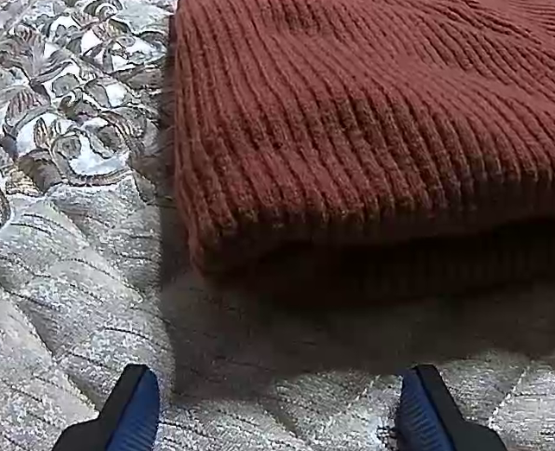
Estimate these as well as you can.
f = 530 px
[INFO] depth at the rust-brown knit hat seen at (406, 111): 12.7 centimetres.
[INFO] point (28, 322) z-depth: 13.7 centimetres.
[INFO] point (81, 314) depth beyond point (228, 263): 2.0 centimetres.
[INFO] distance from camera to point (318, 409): 12.2 centimetres.
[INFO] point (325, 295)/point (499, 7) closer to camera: Point (325, 295).
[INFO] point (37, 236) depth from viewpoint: 15.8 centimetres.
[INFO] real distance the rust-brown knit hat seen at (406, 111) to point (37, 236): 11.7 centimetres.
